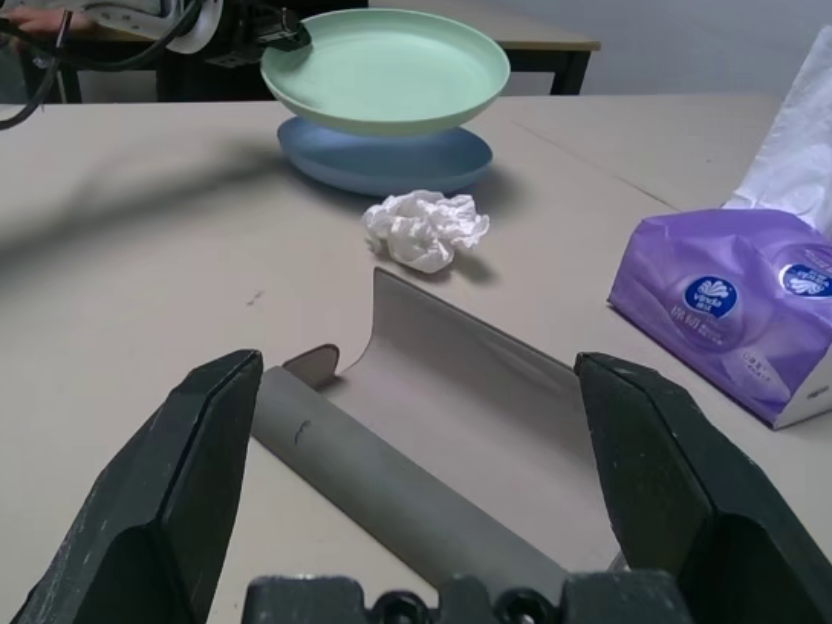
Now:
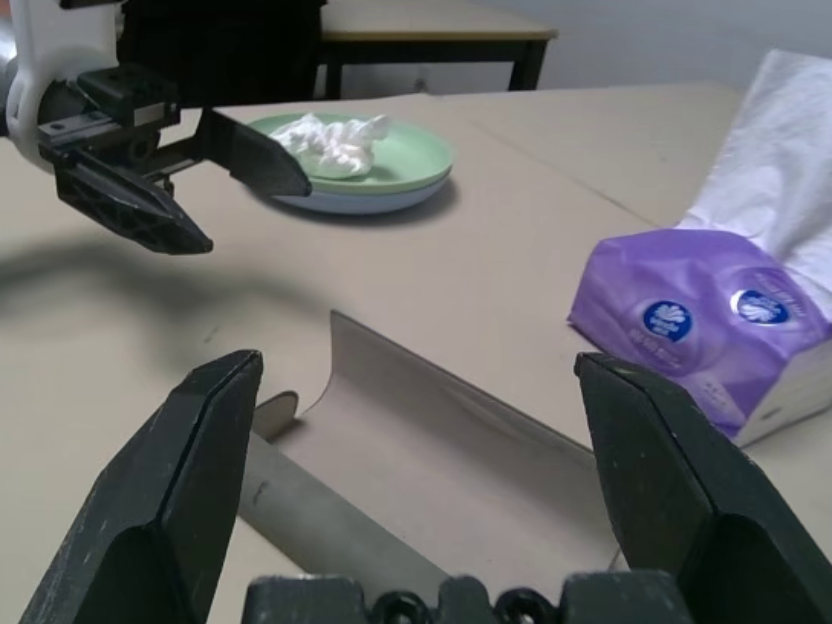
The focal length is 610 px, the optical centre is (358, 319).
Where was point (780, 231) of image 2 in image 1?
[831, 207]
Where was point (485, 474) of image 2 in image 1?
[523, 433]
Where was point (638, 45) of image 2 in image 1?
[684, 59]
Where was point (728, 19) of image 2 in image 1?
[780, 32]
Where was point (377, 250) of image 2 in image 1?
hidden
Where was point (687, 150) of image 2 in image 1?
[733, 154]
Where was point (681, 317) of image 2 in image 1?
[725, 292]
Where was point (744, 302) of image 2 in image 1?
[791, 275]
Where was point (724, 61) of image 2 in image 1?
[774, 75]
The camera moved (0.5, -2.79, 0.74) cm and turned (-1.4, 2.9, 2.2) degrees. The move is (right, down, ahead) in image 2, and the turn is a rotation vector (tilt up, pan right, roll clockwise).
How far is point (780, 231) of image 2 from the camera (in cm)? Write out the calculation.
Match in image 1: (831, 207)
Lens distortion: small
With the camera's turn undone = (831, 207) rotated by (1.4, -2.9, -2.2) degrees = (781, 179)
Disparity in y = 179 - 231 = -52 px
Pixels from centre = 179 - 319 = -140 px
Depth = (focal length · move down - pixels from centre · move ahead) / disparity = (610 · (-2.79) - (-140) · 0.74) / (-52) = (-1701.9 - (-103.6)) / (-52) = -1598.3 / (-52) = 30.7 cm
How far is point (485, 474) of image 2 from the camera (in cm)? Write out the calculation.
Match in image 1: (523, 433)
Lens distortion: small
With the camera's turn undone = (523, 433) rotated by (1.4, -2.9, -2.2) degrees = (494, 411)
Disparity in y = 411 - 474 = -63 px
Pixels from centre = 411 - 319 = 92 px
Depth = (focal length · move down - pixels from centre · move ahead) / disparity = (610 · (-2.79) - 92 · 0.74) / (-63) = (-1701.9 - 68.08) / (-63) = -1769.98 / (-63) = 28.1 cm
